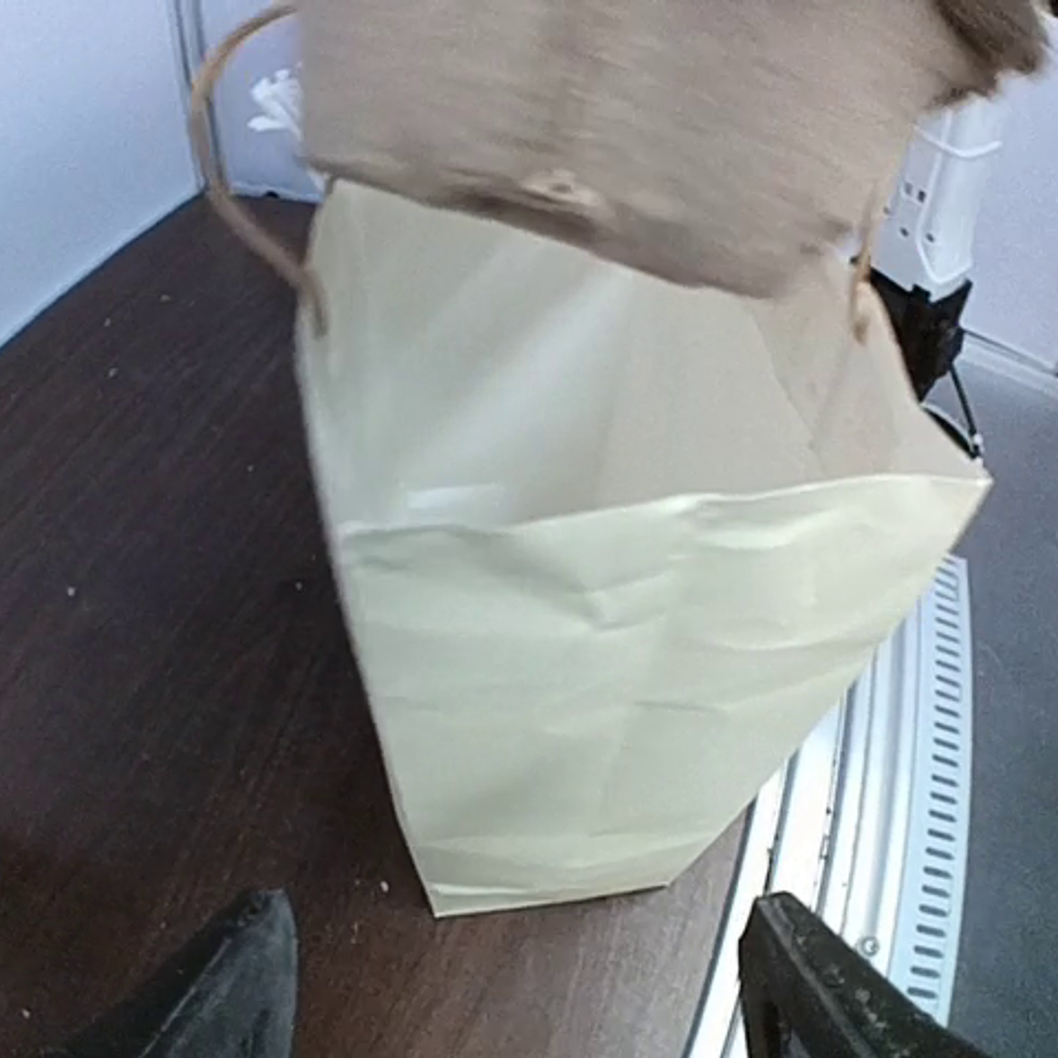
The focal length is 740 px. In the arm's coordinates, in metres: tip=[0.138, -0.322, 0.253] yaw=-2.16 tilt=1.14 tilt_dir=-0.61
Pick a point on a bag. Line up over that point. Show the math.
Bag: pixel (695, 142)
Going straight down, the gripper lands at: (498, 1036)
Offset right in the picture ≈ 0.014 m
Offset up in the picture ≈ 0.050 m
Picture right, in the arm's axes = (cos(yaw), sin(yaw)) = (cos(-2.16), sin(-2.16)) = (-0.556, -0.831)
Picture up, in the arm's axes = (-sin(yaw), cos(yaw)) = (0.831, -0.556)
Move = offset right × picture right + offset up × picture up = 0.014 × (-0.556, -0.831) + 0.050 × (0.831, -0.556) = (0.034, -0.039) m
Goal = tip + move = (0.138, -0.322) + (0.034, -0.039) = (0.172, -0.361) m
Length of the move = √(0.034² + (-0.039)²) = 0.052 m
Lined up already (within 0.02 m)? 0.052 ≥ 0.02, so no
